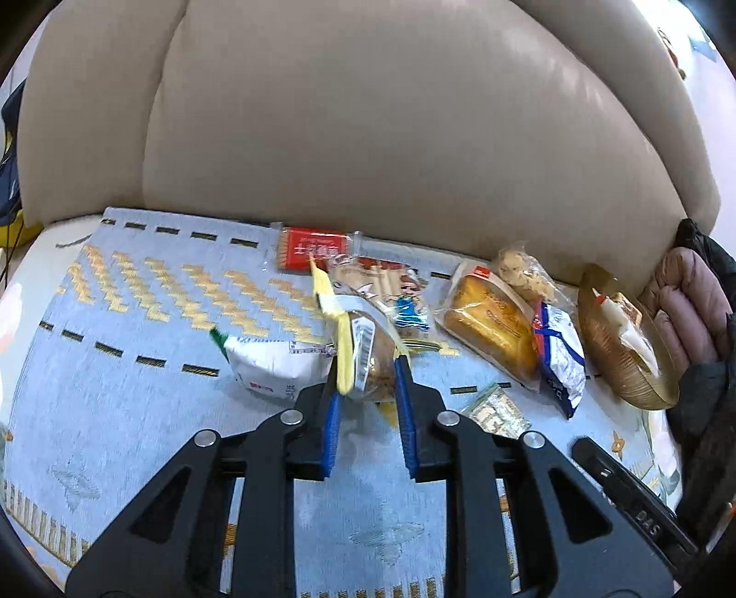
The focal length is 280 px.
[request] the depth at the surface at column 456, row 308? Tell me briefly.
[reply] It's about 241mm away.
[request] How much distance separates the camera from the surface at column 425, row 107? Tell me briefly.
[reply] 203mm.
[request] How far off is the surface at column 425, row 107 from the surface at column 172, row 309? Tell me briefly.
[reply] Estimated: 269mm.
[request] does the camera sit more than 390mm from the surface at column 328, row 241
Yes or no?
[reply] No
